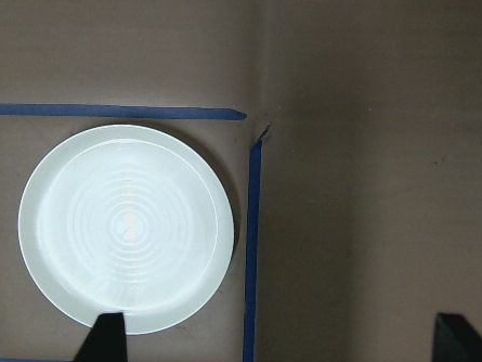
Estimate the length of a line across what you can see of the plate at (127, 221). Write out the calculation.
True span ≈ 18.4 cm
Opposite edges: (19, 208), (232, 248)
Span in pixels = sqrt((232 - 19)^2 + (248 - 208)^2) = 217 px
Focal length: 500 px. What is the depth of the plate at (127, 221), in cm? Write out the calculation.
Depth = focal length * true span / span in pixels = 500 * 18.4 / 217 = 42.4 cm
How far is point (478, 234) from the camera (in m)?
0.43
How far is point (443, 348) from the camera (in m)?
0.13
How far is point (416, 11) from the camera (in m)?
0.40
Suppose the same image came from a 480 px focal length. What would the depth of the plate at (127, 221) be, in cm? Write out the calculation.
Depth = focal length * true span / span in pixels = 480 * 18.4 / 217 = 40.7 cm
